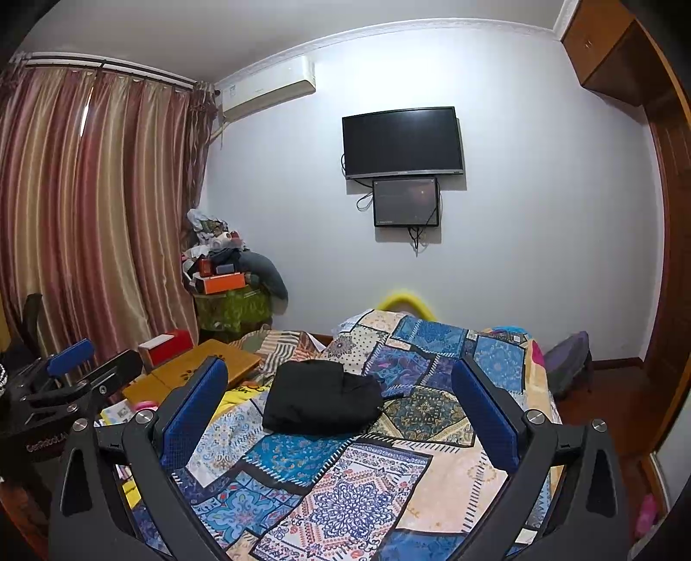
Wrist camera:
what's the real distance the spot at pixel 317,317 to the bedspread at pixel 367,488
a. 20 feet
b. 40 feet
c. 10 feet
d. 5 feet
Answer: d
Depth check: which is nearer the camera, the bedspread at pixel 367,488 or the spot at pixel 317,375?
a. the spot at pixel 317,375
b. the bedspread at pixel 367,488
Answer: b
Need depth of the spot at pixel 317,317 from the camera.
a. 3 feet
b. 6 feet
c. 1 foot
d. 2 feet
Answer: b
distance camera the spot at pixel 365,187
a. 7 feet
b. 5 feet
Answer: b
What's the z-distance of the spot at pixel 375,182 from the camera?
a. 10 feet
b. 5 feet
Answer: b
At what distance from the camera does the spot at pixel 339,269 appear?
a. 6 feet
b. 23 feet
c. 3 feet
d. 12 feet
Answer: a
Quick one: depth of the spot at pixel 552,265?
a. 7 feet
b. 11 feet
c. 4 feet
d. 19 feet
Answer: c
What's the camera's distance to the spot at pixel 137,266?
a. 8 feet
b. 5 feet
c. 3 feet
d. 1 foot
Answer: b
